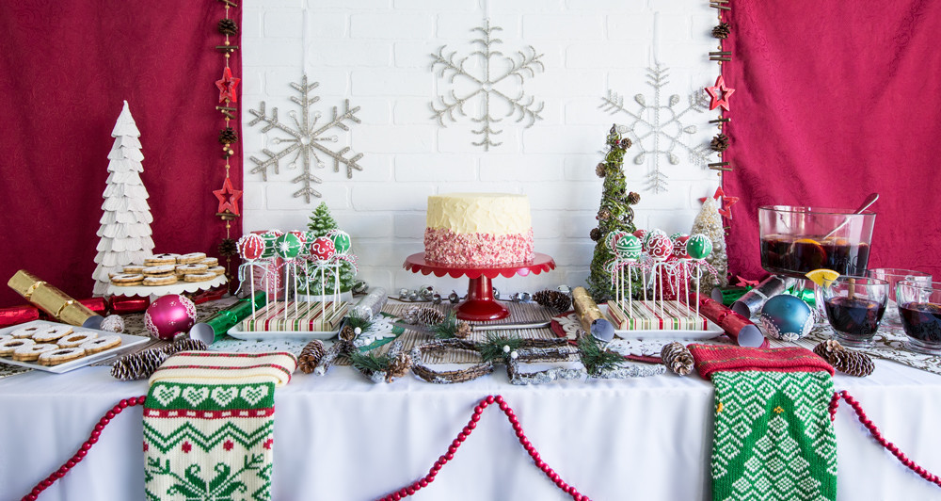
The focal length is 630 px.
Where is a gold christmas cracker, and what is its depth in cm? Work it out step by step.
Pixel: (50, 298)
Opposite edges: (11, 277), (87, 319)
Size in pixels = sqrt((87 - 11)^2 + (319 - 277)^2) = 87 px
Real size ≈ 16.0 cm
Distance = focal length * real size / size in pixels = 630 * 16.0 / 87 = 115.9 cm
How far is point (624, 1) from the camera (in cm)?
140.1
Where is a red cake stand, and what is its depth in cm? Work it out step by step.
Pixel: (479, 282)
Opposite edges: (402, 266), (554, 267)
Size in pixels = sqrt((554 - 402)^2 + (267 - 266)^2) = 152 px
Real size ≈ 29.5 cm
Distance = focal length * real size / size in pixels = 630 * 29.5 / 152 = 122.3 cm
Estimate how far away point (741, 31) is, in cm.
139.4
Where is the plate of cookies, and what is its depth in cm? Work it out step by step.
Pixel: (168, 275)
Opposite edges: (111, 282), (225, 268)
Size in pixels = sqrt((225 - 111)^2 + (282 - 268)^2) = 115 px
Real size ≈ 21.9 cm
Distance = focal length * real size / size in pixels = 630 * 21.9 / 115 = 120.0 cm
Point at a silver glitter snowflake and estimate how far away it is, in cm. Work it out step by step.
Pixel: (487, 85)
Opposite edges: (431, 103), (543, 69)
Size in pixels = sqrt((543 - 431)^2 + (103 - 69)^2) = 117 px
Real size ≈ 26.2 cm
Distance = focal length * real size / size in pixels = 630 * 26.2 / 117 = 141.1 cm
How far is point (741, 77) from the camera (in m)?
1.409
